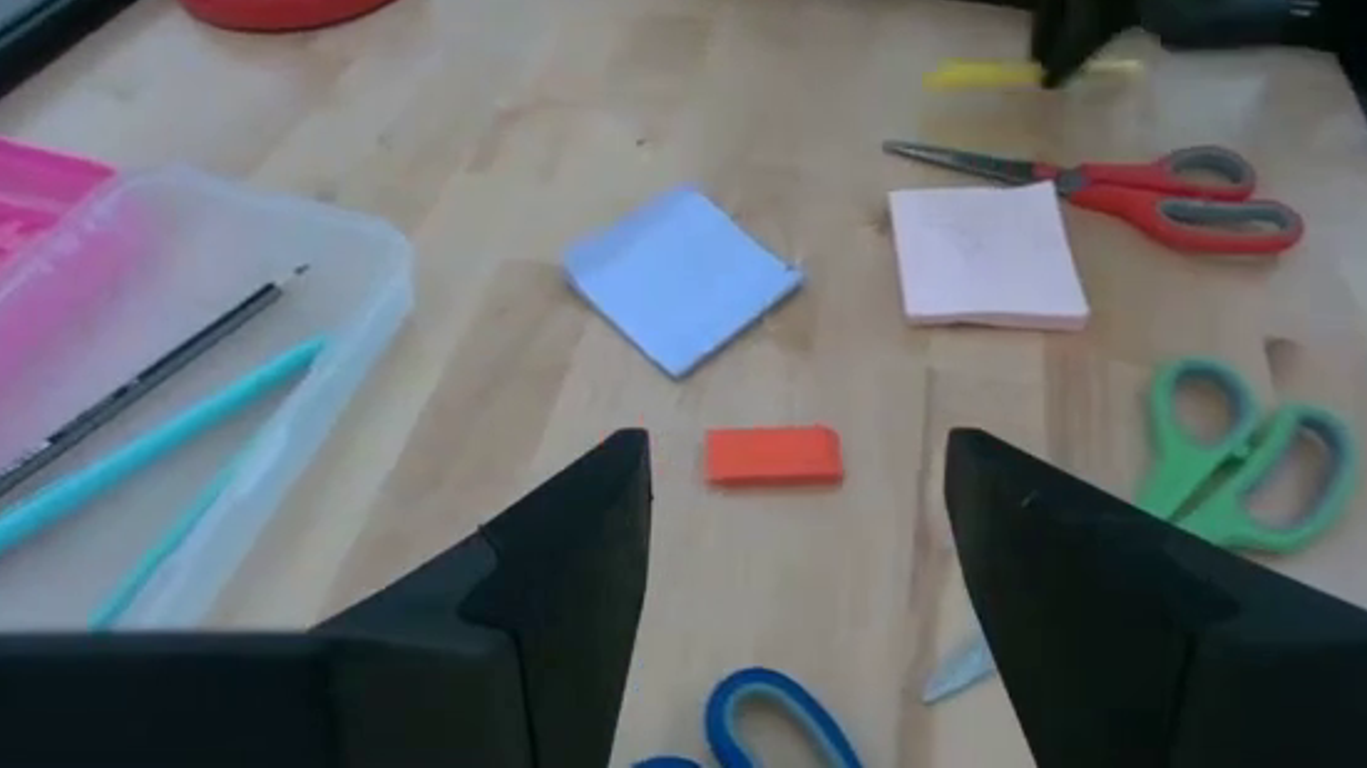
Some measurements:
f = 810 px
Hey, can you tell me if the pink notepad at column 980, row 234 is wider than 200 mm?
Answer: No.
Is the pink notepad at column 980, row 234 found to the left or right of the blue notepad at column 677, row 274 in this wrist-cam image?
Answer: Right.
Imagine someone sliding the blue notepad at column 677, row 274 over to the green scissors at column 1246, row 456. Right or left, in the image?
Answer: Right.
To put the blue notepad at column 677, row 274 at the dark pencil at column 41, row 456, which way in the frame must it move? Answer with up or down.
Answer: Down.
